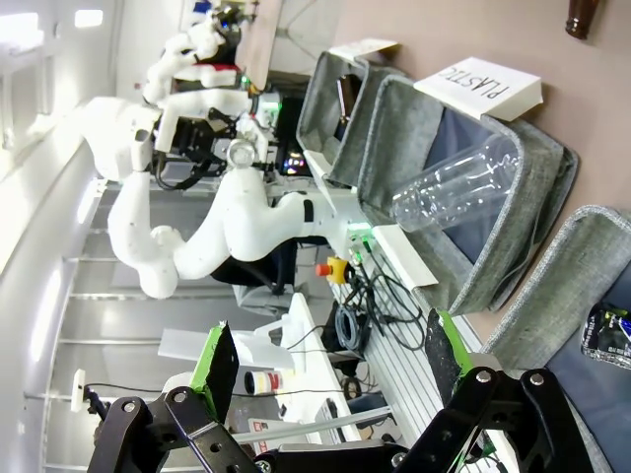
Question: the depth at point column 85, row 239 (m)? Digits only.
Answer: 3.469

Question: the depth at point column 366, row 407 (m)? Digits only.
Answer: 0.928

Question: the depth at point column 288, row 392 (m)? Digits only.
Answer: 1.171

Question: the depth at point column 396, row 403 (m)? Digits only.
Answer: 0.845

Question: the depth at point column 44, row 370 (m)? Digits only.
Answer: 2.234

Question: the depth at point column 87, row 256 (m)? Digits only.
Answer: 3.267

